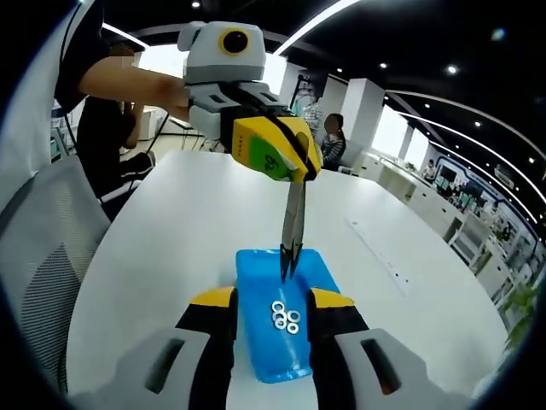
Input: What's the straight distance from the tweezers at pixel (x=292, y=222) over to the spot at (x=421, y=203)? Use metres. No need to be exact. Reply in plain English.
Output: Straight line: 2.66 metres.
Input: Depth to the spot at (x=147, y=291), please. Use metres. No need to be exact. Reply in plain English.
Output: It's about 0.18 metres away.
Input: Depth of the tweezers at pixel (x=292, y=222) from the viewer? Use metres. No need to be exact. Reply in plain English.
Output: Approximately 0.11 metres.
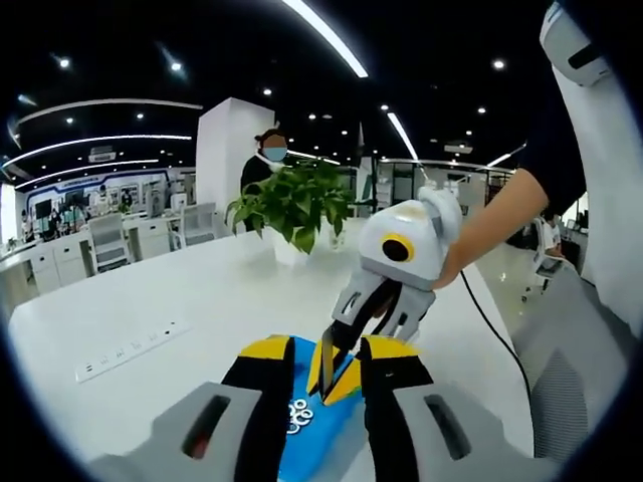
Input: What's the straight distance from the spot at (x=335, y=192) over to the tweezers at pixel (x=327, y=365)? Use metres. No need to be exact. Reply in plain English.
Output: Straight line: 0.52 metres.
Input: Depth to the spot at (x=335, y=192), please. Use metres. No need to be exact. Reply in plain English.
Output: It's about 0.60 metres away.
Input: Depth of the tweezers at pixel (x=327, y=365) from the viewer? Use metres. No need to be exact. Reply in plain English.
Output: Approximately 0.14 metres.
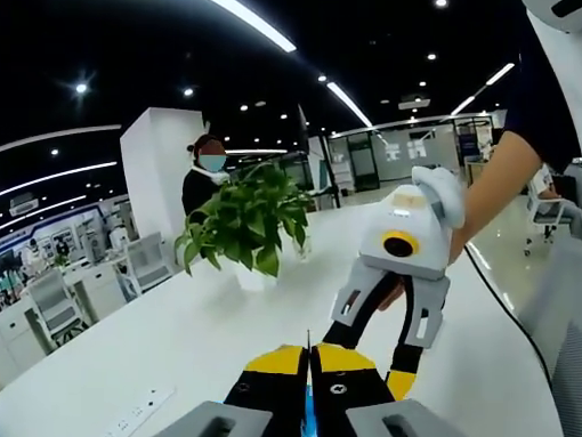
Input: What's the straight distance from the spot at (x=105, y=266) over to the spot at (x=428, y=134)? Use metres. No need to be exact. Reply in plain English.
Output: Straight line: 6.44 metres.
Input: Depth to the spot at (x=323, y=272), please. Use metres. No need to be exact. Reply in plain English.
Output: It's about 0.69 metres away.
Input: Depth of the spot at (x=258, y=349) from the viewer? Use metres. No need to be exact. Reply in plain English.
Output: Approximately 0.40 metres.
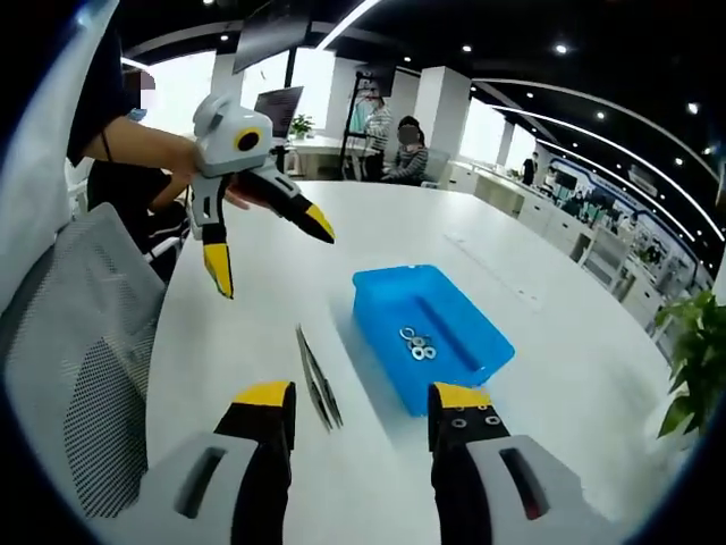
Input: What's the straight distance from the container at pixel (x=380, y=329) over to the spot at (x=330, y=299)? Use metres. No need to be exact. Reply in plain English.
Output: Straight line: 0.10 metres.
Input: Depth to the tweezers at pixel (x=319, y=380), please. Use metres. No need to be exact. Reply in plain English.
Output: It's about 0.21 metres away.
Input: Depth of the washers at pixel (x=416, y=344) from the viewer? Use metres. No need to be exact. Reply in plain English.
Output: Approximately 0.26 metres.
